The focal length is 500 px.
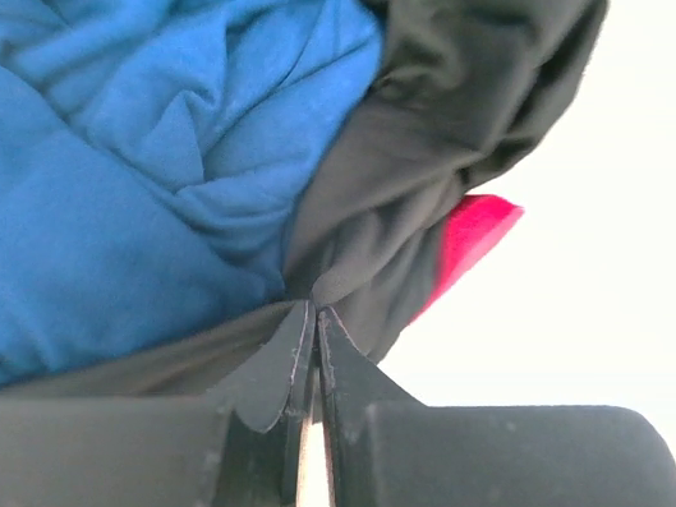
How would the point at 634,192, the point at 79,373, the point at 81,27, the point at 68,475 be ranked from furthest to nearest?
the point at 634,192, the point at 81,27, the point at 79,373, the point at 68,475

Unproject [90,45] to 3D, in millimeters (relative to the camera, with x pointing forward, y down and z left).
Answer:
(179, -77, 91)

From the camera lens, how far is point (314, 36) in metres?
0.20

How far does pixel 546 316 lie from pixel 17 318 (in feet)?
0.93

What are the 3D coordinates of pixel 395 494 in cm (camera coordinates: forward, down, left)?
(3.0, 1.4, -0.3)

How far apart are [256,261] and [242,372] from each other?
98 mm

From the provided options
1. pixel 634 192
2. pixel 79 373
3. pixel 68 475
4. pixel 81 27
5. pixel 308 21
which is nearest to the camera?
pixel 68 475

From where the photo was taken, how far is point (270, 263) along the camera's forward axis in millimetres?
188

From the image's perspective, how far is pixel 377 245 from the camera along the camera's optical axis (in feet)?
0.62

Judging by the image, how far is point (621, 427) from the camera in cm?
3.3

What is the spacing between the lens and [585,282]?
12.71 inches

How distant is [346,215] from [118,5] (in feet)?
0.38

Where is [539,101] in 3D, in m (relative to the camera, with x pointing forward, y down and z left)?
(0.217, -0.065, -0.086)

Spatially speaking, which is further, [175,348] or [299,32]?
[299,32]

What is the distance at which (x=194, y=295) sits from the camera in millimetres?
175

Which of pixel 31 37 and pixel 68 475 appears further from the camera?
pixel 31 37

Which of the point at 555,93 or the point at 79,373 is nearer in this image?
the point at 79,373

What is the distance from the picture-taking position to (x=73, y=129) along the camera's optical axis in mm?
176

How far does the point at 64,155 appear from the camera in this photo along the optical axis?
16.9 centimetres

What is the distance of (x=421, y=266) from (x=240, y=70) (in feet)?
0.35

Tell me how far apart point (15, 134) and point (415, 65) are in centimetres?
15.5

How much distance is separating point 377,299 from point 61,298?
0.11 m

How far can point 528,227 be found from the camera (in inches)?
12.29
